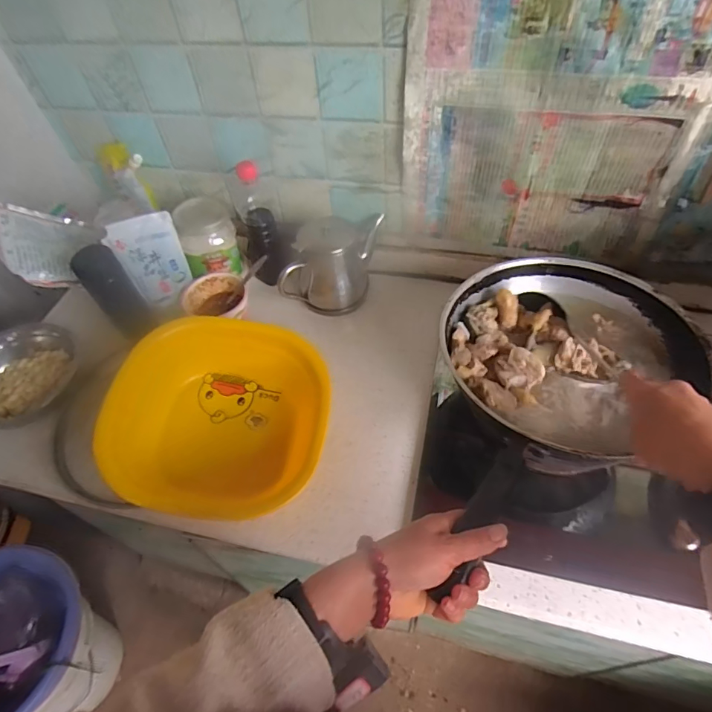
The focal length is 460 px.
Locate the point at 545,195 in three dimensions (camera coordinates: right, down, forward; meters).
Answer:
(0.296, -0.252, 0.718)

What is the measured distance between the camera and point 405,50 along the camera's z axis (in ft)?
2.00

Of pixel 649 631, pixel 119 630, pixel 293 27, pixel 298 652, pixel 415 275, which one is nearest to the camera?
pixel 298 652

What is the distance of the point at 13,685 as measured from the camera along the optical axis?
87.3 cm

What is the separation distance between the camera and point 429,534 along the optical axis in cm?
37.0

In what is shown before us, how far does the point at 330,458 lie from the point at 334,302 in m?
0.29

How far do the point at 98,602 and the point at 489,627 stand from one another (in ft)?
3.66

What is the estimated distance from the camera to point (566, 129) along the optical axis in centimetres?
64.0

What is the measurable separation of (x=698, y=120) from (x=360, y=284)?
0.53 m

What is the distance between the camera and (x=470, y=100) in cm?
63.3

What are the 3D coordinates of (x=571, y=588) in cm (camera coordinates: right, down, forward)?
(25.3, 27.2, 53.7)

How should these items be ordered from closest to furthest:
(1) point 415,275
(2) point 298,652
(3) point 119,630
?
(2) point 298,652
(1) point 415,275
(3) point 119,630

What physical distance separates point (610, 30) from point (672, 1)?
61 millimetres

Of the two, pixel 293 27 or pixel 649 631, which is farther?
pixel 293 27

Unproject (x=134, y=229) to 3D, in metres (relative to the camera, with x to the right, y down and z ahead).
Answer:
(-0.347, -0.199, 0.719)

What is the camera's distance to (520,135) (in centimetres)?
66.0

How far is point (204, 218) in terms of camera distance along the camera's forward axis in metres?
0.82

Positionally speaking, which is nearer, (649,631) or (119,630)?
(649,631)

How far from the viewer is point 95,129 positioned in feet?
2.69

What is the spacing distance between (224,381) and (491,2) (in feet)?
2.03

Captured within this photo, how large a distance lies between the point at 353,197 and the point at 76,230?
0.52m

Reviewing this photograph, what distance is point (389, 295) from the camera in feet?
2.73

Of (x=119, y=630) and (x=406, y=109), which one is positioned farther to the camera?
(x=119, y=630)
